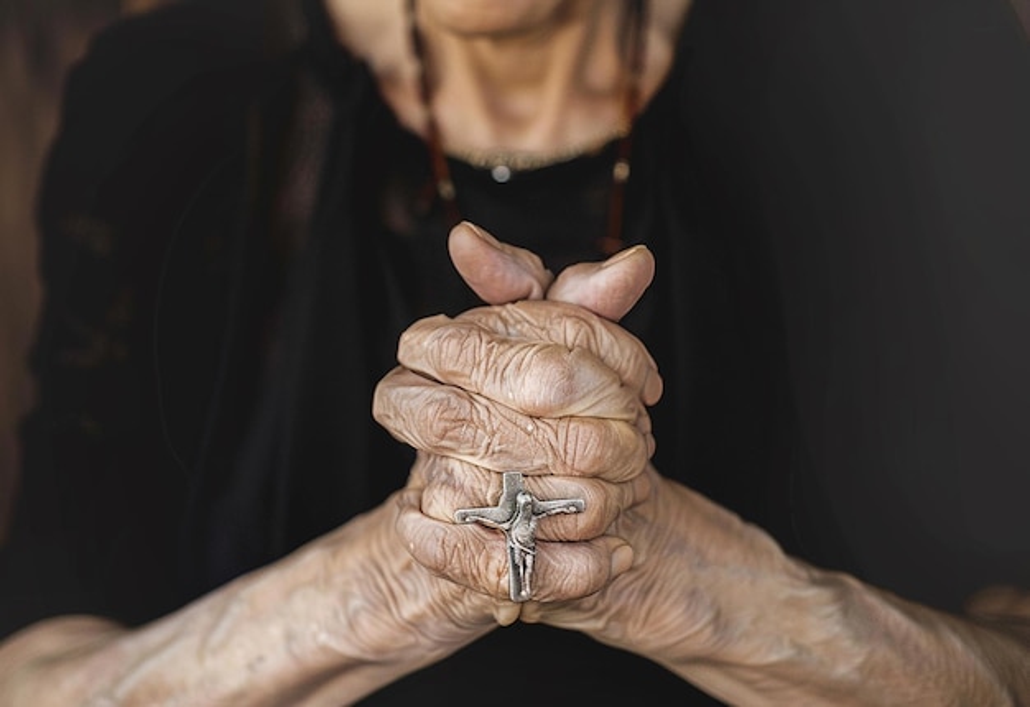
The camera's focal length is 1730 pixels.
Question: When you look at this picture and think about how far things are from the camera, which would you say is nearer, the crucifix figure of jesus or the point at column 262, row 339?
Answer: the crucifix figure of jesus

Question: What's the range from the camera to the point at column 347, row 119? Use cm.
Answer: 58.7 cm

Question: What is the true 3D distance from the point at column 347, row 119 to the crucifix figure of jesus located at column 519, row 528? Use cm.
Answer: 16.7 cm

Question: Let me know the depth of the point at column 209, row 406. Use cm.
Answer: 60.0 cm

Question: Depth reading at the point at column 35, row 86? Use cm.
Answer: 58.3 cm

